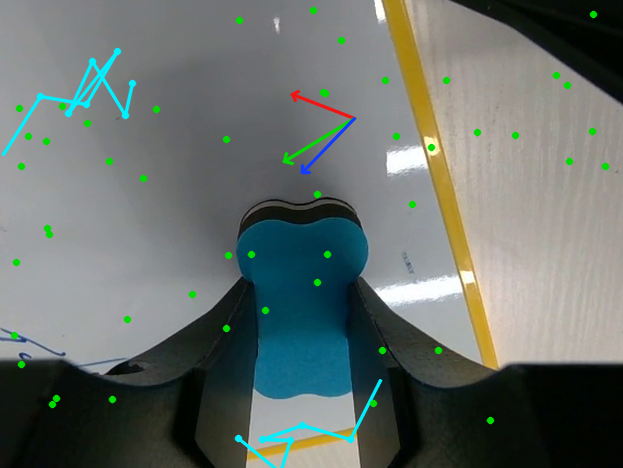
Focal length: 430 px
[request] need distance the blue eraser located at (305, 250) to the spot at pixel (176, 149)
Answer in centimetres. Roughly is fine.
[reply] 5 cm
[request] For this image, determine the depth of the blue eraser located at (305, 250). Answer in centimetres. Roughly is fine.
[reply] 13 cm
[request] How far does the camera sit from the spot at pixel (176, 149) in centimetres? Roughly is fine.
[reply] 14 cm
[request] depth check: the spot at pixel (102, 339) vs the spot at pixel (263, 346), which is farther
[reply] the spot at pixel (102, 339)
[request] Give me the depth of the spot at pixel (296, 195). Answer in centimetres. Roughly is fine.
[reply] 14 cm
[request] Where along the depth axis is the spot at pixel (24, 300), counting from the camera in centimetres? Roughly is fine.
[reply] 17 cm
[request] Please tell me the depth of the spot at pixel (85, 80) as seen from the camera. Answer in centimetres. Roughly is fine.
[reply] 13 cm
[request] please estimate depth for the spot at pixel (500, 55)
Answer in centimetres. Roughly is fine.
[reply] 12 cm
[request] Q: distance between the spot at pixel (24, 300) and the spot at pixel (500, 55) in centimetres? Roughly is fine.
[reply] 19 cm
